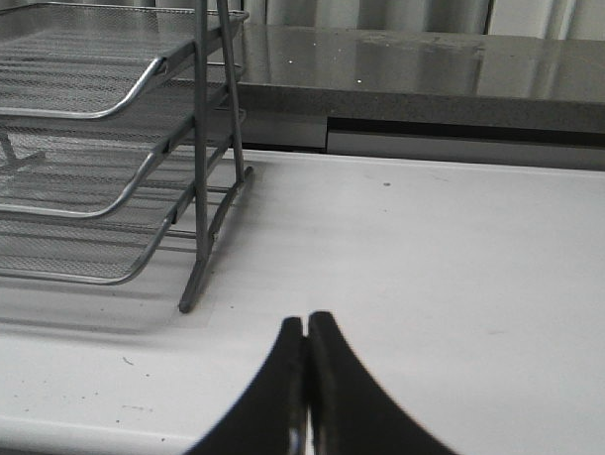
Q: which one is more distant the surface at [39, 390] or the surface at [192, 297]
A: surface at [192, 297]
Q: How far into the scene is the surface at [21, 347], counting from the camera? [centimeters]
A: 35.2
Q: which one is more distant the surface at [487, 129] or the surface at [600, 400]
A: surface at [487, 129]
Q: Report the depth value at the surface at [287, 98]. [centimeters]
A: 65.1
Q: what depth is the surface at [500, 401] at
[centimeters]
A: 32.4
